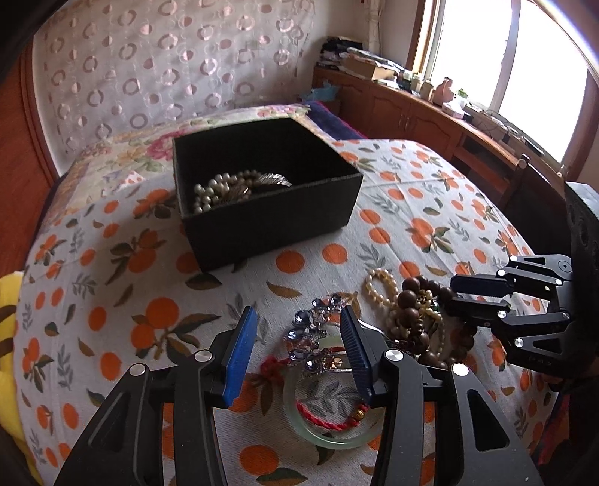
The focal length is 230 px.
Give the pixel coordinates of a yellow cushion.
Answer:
(9, 299)

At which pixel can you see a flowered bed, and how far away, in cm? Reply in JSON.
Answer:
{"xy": [112, 157], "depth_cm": 72.6}

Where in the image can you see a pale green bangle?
(330, 434)

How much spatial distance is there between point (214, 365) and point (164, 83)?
6.657 feet

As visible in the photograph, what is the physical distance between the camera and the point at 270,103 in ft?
5.742

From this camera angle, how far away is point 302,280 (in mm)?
163

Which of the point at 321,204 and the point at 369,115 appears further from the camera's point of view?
the point at 369,115

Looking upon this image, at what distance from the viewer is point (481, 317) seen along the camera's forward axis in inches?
4.84

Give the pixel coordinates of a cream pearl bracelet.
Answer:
(378, 288)

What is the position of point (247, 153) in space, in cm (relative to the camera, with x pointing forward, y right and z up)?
(21.9, -5.4, 10.6)

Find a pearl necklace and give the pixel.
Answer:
(213, 191)

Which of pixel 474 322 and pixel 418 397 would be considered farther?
pixel 474 322

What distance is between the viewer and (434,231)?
21.2 centimetres

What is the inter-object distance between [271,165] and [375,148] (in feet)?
0.580

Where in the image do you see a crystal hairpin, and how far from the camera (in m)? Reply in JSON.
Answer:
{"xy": [311, 329], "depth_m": 0.128}

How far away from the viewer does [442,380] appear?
2.48 inches

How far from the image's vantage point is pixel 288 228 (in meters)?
0.163

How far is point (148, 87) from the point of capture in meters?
1.130

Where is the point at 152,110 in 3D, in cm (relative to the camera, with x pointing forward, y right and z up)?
(129.7, -117.2, 115.7)

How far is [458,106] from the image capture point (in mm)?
938

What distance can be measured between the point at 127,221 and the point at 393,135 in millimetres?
1581

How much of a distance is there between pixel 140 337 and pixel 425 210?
294mm

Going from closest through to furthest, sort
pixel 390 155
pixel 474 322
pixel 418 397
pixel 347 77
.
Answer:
1. pixel 418 397
2. pixel 474 322
3. pixel 390 155
4. pixel 347 77
